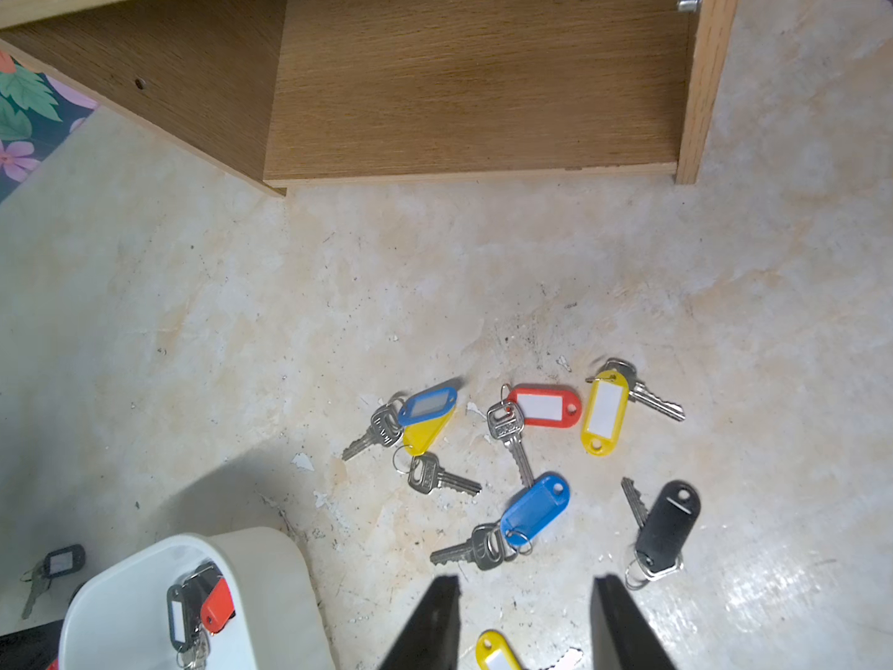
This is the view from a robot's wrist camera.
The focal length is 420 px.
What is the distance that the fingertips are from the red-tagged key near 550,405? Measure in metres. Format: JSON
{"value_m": 0.171}

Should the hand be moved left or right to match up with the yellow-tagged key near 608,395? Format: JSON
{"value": "right"}

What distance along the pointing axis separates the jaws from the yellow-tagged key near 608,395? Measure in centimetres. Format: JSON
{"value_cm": 15.4}

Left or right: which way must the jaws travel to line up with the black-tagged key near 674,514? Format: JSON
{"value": "right"}

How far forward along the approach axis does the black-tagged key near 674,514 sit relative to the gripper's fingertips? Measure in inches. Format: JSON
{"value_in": 4.5}

